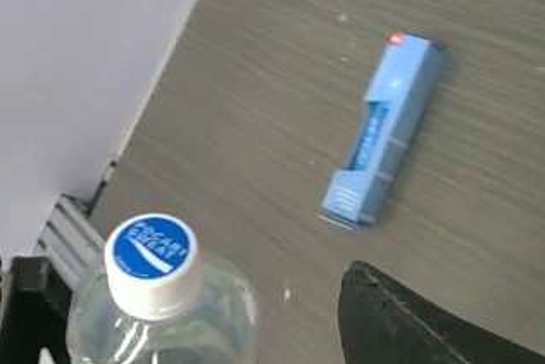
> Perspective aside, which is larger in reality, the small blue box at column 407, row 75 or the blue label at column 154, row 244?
the small blue box
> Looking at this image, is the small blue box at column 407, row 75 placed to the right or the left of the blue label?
right
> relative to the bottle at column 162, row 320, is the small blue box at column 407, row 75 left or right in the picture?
right
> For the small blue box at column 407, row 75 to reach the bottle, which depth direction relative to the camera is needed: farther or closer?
closer
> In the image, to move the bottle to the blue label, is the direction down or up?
up
